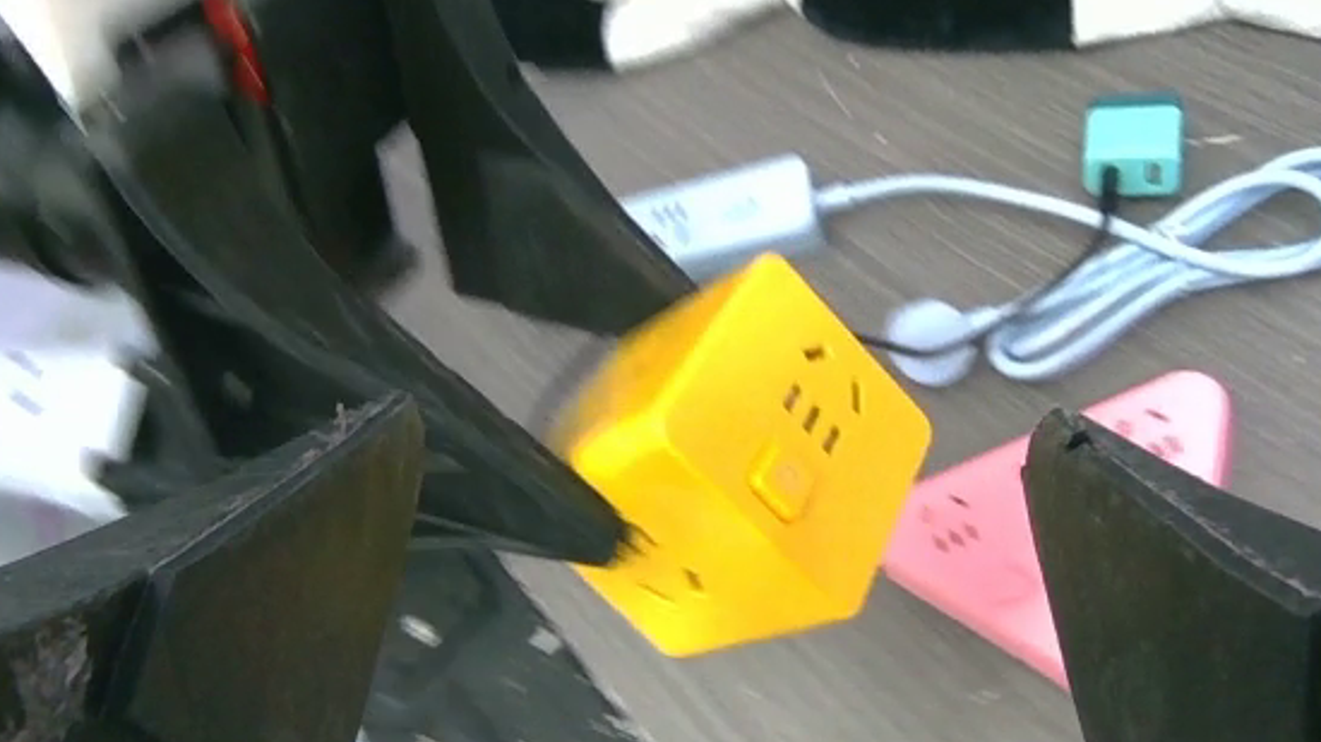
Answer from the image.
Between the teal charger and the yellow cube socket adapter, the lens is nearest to the yellow cube socket adapter.
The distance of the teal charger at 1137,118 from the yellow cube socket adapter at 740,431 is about 332 mm.
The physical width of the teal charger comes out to 41 mm.
